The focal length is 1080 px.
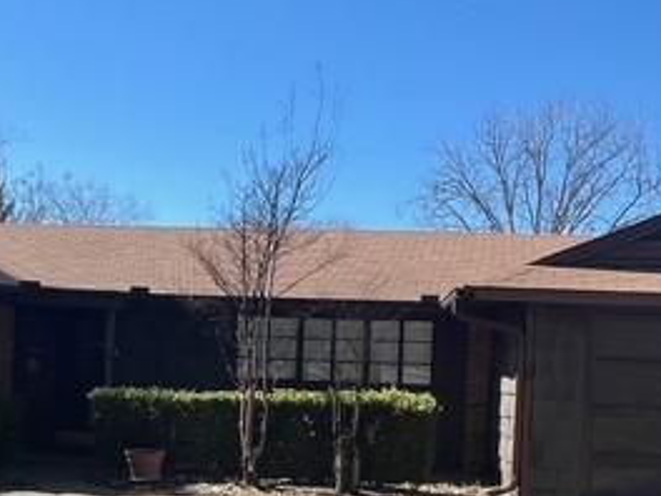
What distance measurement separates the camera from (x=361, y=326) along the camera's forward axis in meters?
16.4

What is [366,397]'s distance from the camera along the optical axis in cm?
1352

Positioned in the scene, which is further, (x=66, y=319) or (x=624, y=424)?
(x=66, y=319)

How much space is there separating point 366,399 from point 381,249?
586 centimetres

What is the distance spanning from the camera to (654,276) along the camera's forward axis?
12826 millimetres

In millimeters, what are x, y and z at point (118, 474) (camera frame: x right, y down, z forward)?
(-2719, 2911, 13495)

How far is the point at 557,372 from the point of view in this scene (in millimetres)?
12418

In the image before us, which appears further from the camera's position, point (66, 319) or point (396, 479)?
point (66, 319)

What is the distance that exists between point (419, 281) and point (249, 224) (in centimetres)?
332

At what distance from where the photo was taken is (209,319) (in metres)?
16.1

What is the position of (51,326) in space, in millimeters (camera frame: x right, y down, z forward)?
(-4483, 1266, 17002)

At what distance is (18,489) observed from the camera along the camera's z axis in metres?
12.2

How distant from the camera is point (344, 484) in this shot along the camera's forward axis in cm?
1303

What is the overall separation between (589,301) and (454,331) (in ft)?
14.1

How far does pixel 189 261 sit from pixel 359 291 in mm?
3166

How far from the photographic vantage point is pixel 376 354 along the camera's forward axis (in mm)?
16414

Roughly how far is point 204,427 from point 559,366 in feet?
14.8

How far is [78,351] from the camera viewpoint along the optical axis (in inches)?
669

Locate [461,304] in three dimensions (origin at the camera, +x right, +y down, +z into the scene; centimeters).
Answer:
(161, 71, 1343)

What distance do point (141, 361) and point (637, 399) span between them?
7711 millimetres
